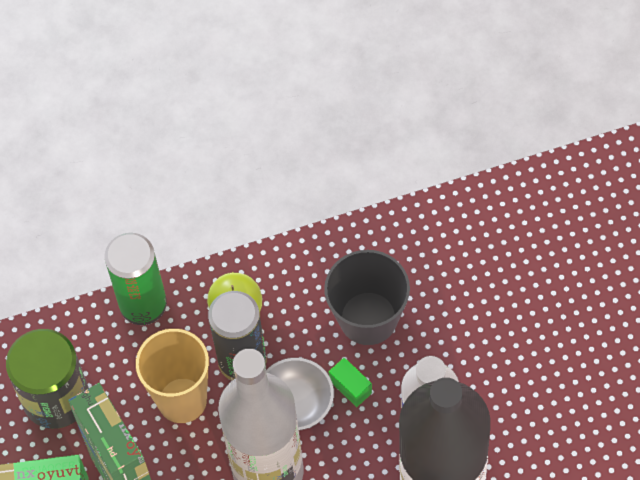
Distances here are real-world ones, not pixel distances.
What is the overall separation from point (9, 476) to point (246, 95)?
4.302ft

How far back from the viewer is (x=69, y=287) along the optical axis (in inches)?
128.96

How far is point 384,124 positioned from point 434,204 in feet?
3.234

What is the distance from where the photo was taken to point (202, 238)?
10.837ft

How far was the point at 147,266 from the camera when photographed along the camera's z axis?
2.237m

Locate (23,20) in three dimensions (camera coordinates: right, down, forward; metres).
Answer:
(-0.486, -0.360, 3.487)

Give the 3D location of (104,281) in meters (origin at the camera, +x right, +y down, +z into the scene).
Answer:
(-0.332, 0.064, 3.278)

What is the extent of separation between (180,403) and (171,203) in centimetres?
113.2

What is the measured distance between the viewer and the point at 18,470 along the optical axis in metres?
2.208

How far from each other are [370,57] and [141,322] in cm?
119.0

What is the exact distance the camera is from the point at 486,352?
2.322 metres

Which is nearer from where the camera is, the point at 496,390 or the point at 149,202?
the point at 496,390

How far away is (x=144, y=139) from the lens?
11.098 ft

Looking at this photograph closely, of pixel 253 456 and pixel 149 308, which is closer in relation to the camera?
pixel 253 456

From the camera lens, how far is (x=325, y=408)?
2283 millimetres

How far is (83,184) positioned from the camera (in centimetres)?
335.2

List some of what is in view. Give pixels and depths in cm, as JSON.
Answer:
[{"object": "can", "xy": [136, 278], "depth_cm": 223.8}, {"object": "cup", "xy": [175, 373], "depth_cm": 230.7}]
